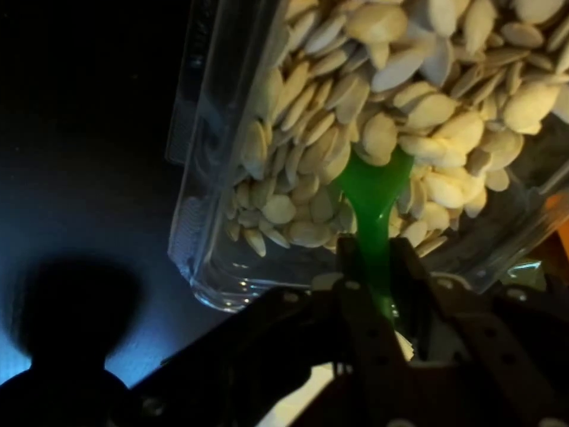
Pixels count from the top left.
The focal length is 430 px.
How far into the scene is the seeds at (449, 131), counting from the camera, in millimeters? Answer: ~145 mm
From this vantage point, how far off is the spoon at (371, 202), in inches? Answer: ~6.0 in
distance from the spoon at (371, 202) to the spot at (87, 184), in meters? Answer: ~0.141 m
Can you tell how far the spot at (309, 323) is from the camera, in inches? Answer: ~4.7 in
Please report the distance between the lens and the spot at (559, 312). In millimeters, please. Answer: ~110 mm
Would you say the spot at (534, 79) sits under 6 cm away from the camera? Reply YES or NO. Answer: NO
